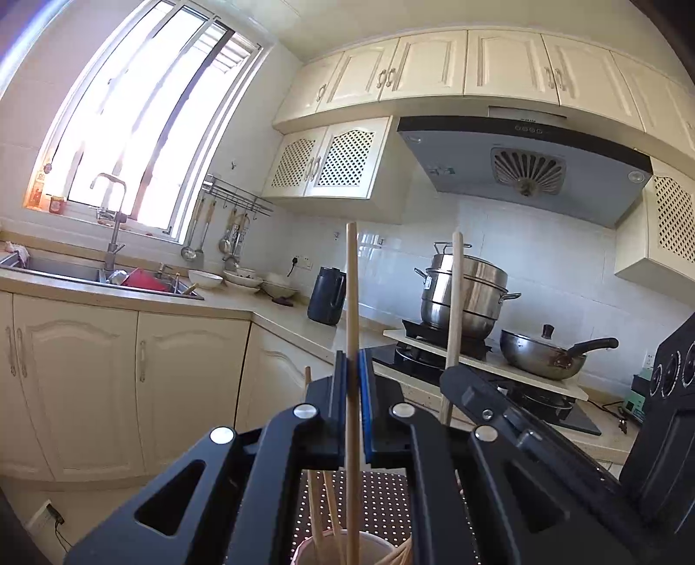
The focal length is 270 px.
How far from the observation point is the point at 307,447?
0.07m

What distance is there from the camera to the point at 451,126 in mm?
651

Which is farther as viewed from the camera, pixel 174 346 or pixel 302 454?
pixel 174 346

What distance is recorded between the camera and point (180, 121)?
2.968 feet

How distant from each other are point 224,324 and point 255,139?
1030 mm

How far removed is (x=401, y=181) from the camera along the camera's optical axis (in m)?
1.12

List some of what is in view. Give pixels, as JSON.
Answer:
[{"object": "window", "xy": [143, 117]}]

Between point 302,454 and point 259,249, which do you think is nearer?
point 302,454

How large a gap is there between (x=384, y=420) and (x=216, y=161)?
1394mm

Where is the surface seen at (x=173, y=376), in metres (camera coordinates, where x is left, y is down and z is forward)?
(0.541, 0.263, 0.665)

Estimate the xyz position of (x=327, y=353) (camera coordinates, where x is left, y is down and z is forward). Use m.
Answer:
(0.059, 0.168, 0.701)

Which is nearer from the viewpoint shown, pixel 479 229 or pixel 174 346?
pixel 174 346

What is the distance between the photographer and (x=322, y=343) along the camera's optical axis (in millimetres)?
731

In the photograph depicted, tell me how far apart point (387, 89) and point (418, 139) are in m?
0.35

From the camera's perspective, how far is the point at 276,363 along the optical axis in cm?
81.0

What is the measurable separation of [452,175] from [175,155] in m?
1.25

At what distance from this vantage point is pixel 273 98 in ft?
3.96

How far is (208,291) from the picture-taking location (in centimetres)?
94.8
